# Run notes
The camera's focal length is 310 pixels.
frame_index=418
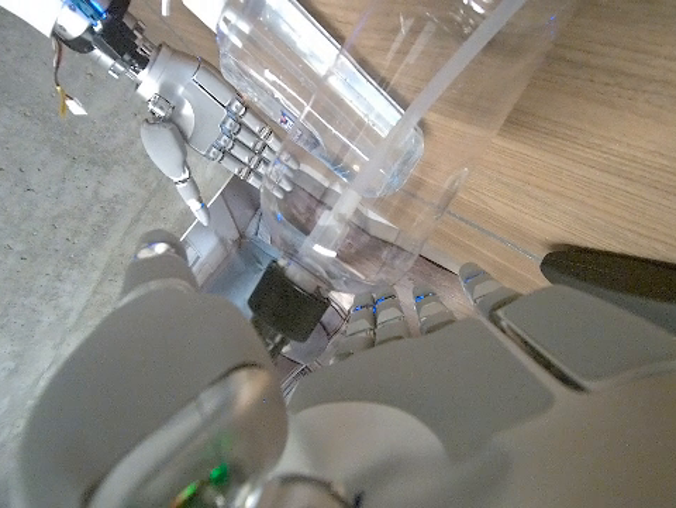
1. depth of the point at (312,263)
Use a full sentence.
Relative to the camera, the point at (312,263) sits at a depth of 11.5 centimetres.
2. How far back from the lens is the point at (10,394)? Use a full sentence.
The camera sees the point at (10,394) at a depth of 80.9 centimetres.
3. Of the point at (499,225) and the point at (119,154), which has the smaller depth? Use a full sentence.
Of the point at (499,225) and the point at (119,154), nearest the camera position is the point at (499,225).
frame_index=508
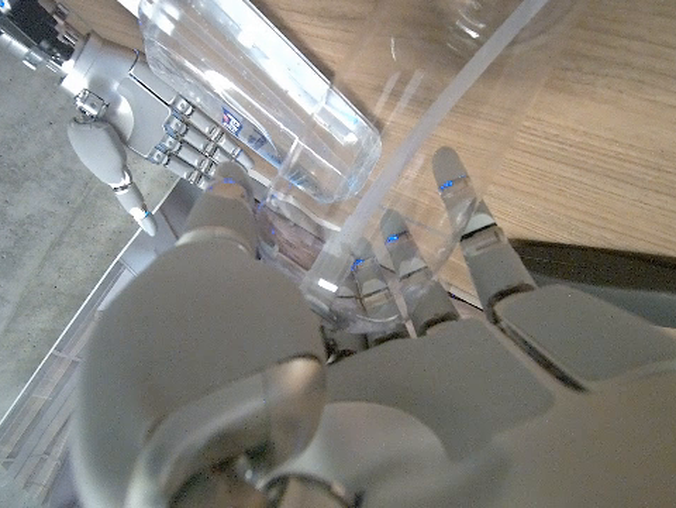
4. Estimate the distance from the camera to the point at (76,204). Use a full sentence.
The estimated depth of the point at (76,204) from the camera is 74.1 centimetres.
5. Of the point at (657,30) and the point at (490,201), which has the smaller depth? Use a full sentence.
For the point at (657,30) versus the point at (490,201), closer to the camera is the point at (657,30).
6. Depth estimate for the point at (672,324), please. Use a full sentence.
The point at (672,324) lies at roughly 24.8 centimetres from the camera.
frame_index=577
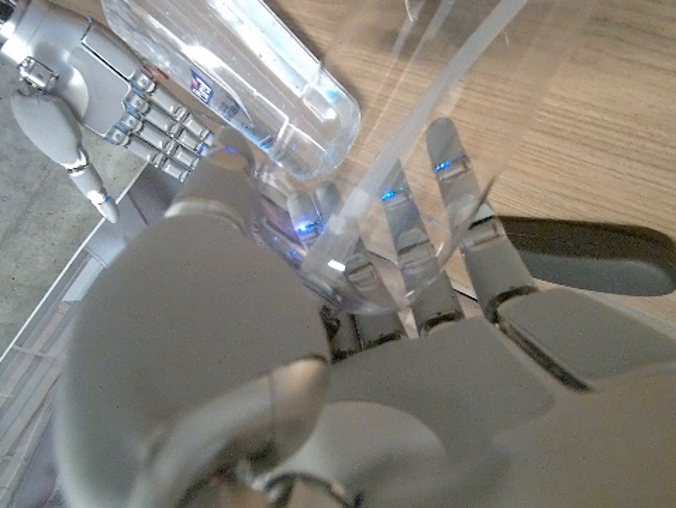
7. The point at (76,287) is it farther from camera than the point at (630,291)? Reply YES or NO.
YES
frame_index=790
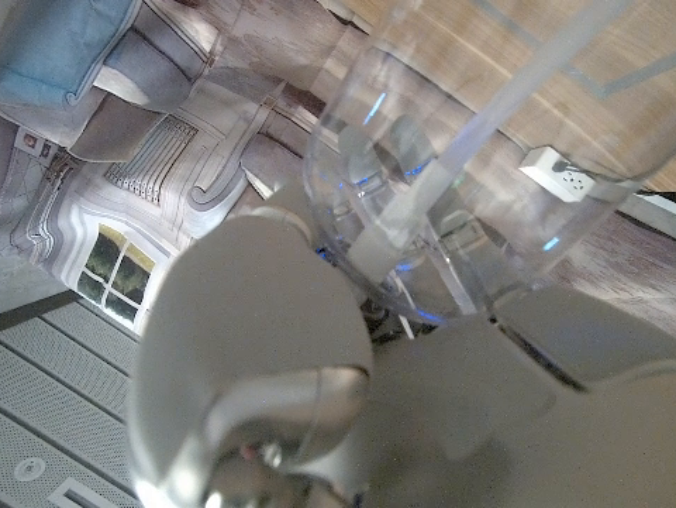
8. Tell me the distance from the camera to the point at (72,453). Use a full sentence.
In camera coordinates, the point at (72,453) has a depth of 105.9 centimetres.
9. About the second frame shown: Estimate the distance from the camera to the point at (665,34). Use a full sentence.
The distance from the camera to the point at (665,34) is 12.8 centimetres.
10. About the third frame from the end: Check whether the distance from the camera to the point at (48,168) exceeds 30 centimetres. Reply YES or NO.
YES
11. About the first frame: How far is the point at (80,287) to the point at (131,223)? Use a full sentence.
Going straight from the point at (80,287) to the point at (131,223) covers 20.4 centimetres.
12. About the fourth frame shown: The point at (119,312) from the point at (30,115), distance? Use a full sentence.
The actual distance between the point at (119,312) and the point at (30,115) is close to 44.5 centimetres.
